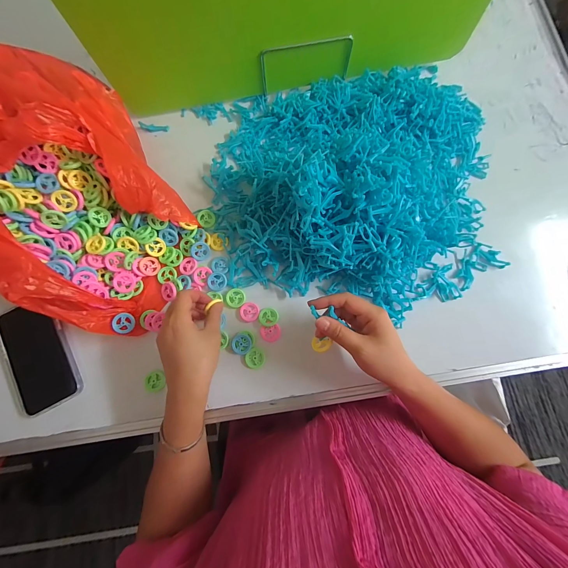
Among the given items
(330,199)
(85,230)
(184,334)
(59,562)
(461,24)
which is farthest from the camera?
(59,562)

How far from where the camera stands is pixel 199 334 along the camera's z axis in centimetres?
33.1

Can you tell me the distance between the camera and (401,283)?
16.32 inches

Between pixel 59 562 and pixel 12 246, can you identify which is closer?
pixel 12 246

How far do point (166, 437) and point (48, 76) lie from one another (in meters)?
0.501

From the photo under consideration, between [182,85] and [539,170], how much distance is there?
0.648 metres

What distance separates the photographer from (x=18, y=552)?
80.8 cm

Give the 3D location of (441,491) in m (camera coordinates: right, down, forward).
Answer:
(0.148, 0.195, 0.254)

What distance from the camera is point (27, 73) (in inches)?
14.27

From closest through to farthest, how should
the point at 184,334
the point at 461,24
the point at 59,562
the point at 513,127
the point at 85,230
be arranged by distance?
the point at 184,334 < the point at 85,230 < the point at 461,24 < the point at 513,127 < the point at 59,562

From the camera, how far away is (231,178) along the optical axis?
17.35 inches

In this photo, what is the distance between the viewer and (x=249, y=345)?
0.400 m

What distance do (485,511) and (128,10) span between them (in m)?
0.792

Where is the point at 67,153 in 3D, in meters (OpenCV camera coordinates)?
(-0.308, -0.186, 0.386)

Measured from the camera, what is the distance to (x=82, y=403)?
1.285ft

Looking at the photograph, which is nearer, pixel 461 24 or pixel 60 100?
pixel 60 100

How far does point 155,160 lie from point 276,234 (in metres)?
0.269

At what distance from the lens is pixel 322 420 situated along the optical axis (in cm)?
36.7

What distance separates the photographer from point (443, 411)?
0.324 m

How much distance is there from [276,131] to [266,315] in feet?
1.053

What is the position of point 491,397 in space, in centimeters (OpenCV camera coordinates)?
(49.3, 27.0, 64.3)

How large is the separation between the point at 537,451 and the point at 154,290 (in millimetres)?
1162

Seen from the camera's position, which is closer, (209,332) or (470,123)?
(209,332)
